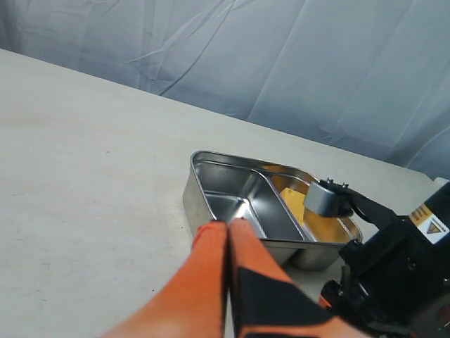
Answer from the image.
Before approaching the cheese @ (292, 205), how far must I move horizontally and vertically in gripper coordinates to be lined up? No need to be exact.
Right 4 inches; down 7 inches
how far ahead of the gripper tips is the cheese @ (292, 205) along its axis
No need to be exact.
13 inches
